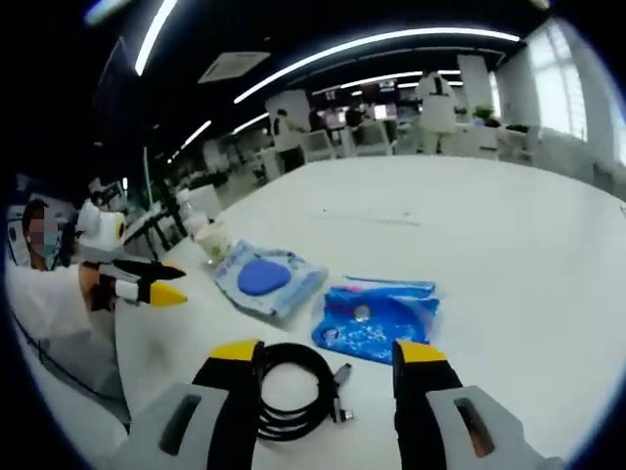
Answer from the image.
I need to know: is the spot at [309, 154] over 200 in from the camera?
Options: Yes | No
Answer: No
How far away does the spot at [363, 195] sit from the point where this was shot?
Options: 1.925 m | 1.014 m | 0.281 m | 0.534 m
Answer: 0.534 m
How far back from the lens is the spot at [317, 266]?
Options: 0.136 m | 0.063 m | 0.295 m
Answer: 0.295 m
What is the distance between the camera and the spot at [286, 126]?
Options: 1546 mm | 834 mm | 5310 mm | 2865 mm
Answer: 2865 mm
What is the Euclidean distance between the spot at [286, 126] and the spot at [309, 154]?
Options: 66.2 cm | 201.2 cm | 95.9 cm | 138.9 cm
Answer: 66.2 cm
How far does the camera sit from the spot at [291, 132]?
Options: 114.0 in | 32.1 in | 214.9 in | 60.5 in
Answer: 114.0 in
